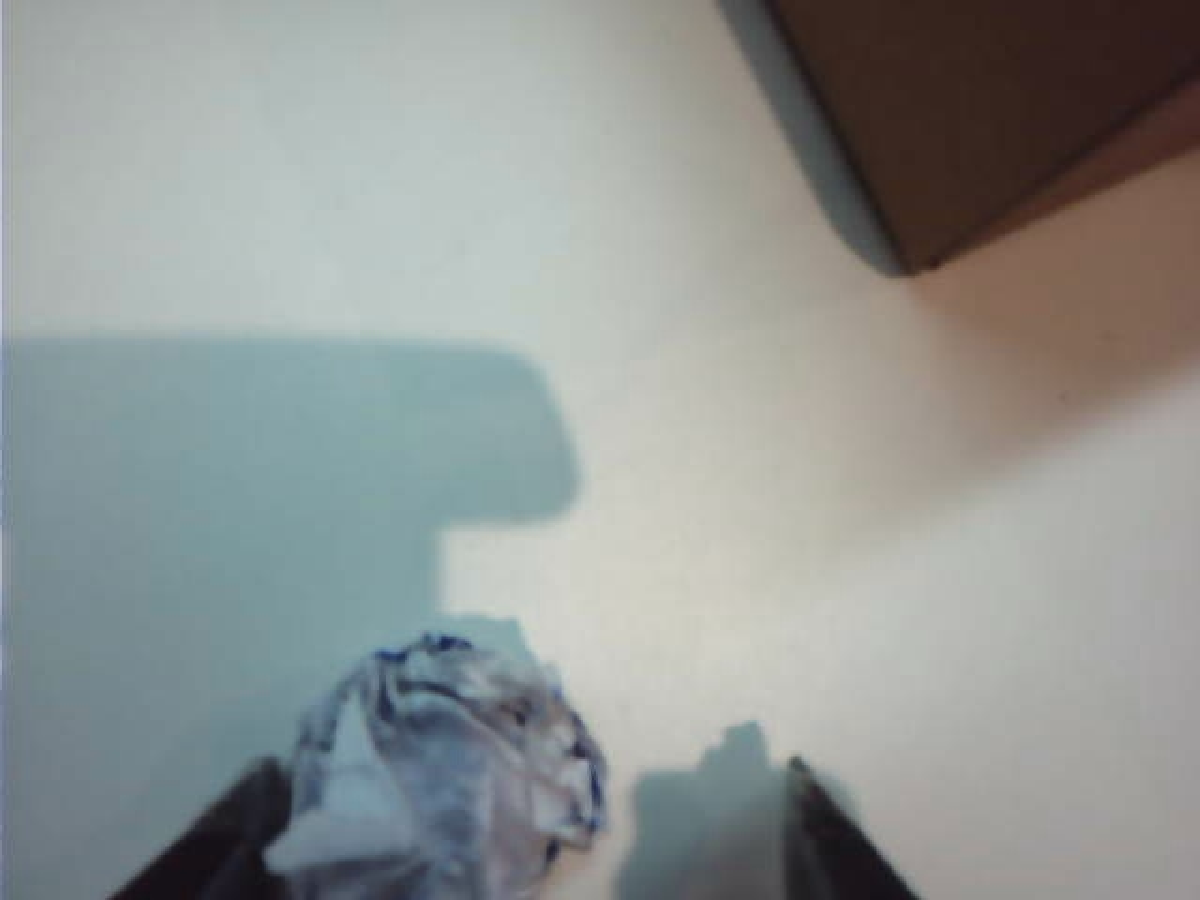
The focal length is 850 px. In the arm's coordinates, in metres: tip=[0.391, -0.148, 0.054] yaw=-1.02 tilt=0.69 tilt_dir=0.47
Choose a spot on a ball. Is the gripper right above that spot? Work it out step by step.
Ball: at (449, 777)
Going straight down, the gripper lands at: (532, 793)
Gap right in the image ~ -0.009 m
Gap up in the image ~ 0.003 m
Image right, in the arm's axes = (cos(yaw), sin(yaw)) = (cos(-1.02), sin(-1.02)) = (0.523, -0.852)
Image up, in the arm's axes = (-sin(yaw), cos(yaw)) = (0.852, 0.523)
Move = gap right * image right + gap up * image up = -0.009 * (0.523, -0.852) + 0.003 * (0.852, 0.523) = (-0.002, 0.009) m
Target = tip + move = (0.391, -0.148) + (-0.002, 0.009) = (0.389, -0.139) m
Length of the move = sqrt((-0.002)**2 + 0.009**2) = 0.009 m
Lined up (within 0.02 m)? 0.009 < 0.02, so yes
